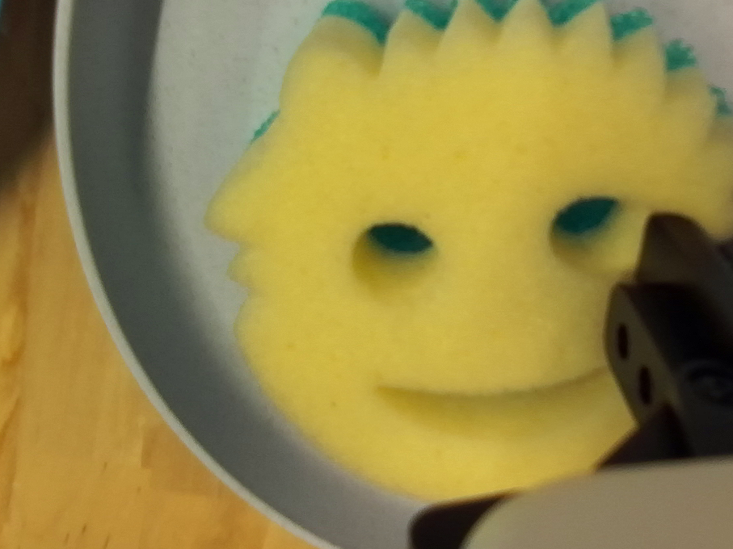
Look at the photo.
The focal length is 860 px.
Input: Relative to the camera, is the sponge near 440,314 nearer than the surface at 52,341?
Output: yes
